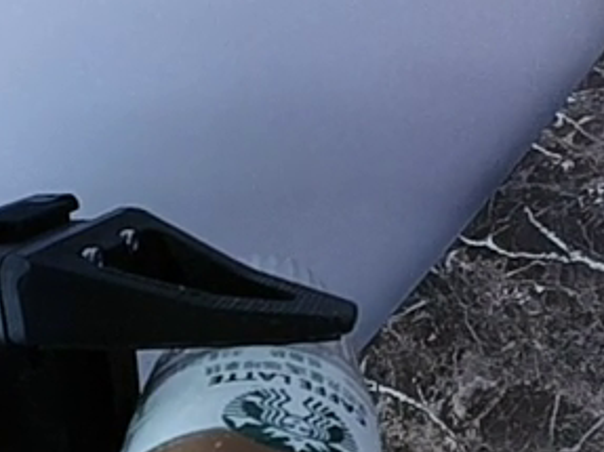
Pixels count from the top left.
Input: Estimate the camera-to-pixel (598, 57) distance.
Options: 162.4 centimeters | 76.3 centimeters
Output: 76.3 centimeters
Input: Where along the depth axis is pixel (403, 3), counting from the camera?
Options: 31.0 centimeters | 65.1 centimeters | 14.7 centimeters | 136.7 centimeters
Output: 65.1 centimeters
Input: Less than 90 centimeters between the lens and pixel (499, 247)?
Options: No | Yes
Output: Yes
